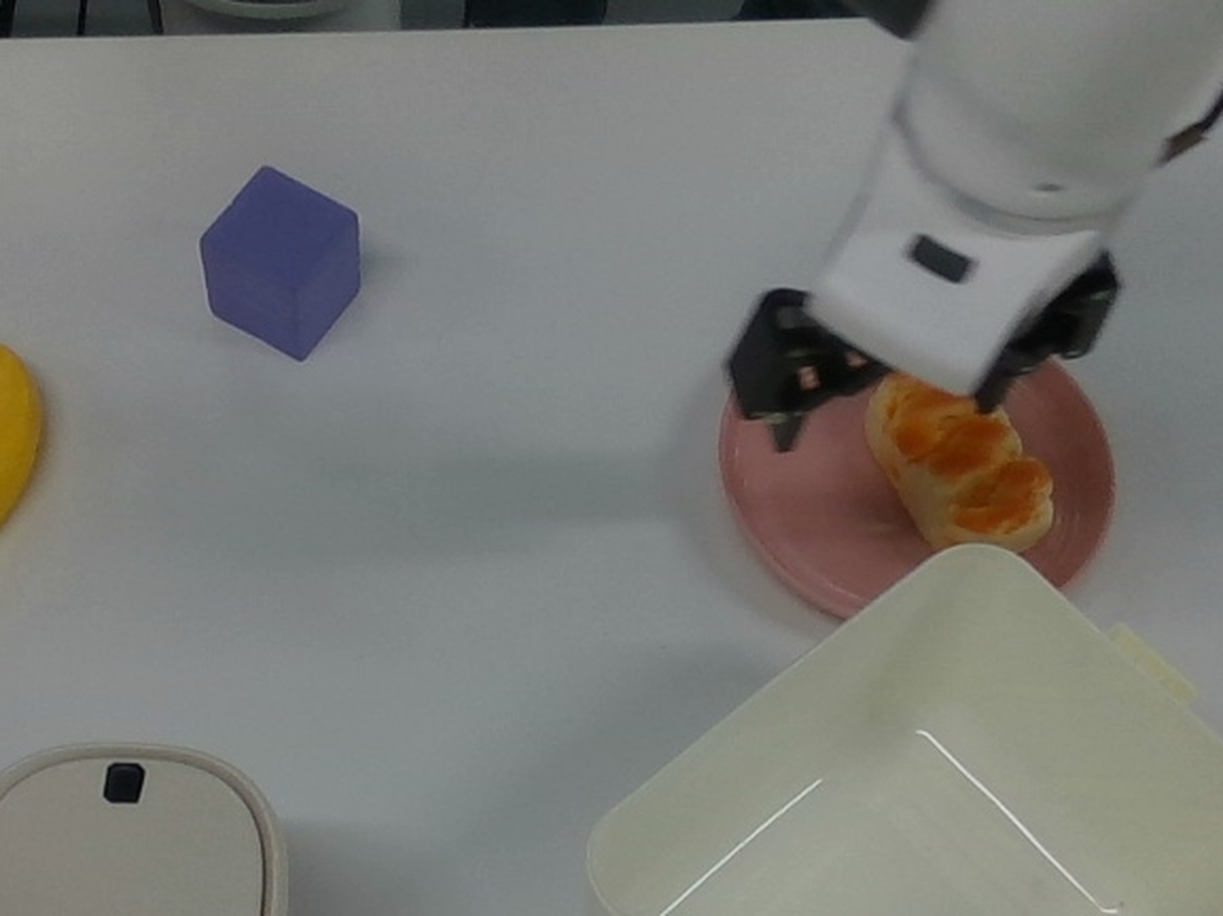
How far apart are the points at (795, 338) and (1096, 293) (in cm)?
12.3
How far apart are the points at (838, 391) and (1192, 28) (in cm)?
25.1
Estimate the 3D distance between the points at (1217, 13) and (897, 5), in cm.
10.2
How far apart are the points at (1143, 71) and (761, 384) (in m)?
0.236
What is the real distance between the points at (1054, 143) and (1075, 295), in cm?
19.0
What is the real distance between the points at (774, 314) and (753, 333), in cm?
2.1
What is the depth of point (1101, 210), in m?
0.617
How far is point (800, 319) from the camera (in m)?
0.738
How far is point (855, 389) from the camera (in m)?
0.773
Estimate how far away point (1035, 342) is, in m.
0.796
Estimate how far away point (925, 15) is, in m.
0.593
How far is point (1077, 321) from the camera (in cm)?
76.5
